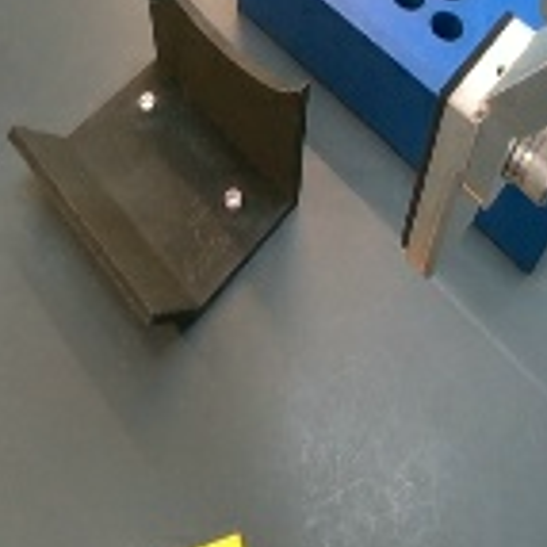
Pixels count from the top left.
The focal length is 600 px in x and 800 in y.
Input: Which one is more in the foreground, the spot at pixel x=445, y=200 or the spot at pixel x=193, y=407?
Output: That's the spot at pixel x=445, y=200.
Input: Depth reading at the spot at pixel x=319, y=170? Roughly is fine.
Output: Estimated at 35 cm.
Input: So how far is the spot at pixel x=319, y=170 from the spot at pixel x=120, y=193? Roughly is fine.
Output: I get 12 cm.
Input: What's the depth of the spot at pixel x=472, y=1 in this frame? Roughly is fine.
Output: Somewhere near 34 cm.
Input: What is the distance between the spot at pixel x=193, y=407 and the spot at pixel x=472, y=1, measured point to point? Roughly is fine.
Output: Just about 23 cm.
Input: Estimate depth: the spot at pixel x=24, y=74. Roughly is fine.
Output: 37 cm, roughly.
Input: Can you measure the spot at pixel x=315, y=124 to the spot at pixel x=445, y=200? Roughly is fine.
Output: My estimate is 24 cm.
